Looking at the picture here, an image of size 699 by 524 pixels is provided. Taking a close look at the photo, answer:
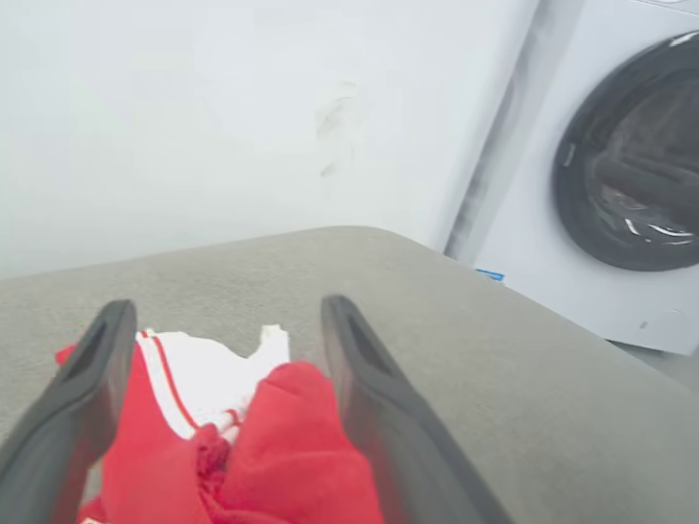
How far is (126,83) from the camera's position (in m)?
0.524

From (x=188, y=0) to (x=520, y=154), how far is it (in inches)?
31.84

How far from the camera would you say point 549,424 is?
0.374 m

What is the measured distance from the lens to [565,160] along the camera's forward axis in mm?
1147

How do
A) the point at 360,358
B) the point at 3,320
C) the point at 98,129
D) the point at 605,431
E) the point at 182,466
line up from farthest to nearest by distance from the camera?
the point at 98,129, the point at 605,431, the point at 3,320, the point at 182,466, the point at 360,358

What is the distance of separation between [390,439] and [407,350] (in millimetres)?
331

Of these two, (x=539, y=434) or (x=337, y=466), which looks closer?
(x=337, y=466)

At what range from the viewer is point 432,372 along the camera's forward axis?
1.257ft

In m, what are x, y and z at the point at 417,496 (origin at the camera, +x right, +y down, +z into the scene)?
(0.009, 0.032, 0.065)

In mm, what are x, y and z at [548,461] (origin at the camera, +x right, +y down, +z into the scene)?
(131, 133, 338)

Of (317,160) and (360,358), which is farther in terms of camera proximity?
(317,160)

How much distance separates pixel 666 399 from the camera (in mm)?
452

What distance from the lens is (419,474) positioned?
0.068 m

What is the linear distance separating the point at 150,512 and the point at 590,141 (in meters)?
1.191

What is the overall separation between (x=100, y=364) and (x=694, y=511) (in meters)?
0.399

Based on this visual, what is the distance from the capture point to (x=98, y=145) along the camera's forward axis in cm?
52.7

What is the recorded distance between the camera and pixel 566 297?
1346mm

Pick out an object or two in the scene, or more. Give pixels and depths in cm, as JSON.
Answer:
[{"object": "garment", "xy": [264, 495], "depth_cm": 14.3}, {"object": "white washing machine", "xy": [659, 140], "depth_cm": 116.2}]
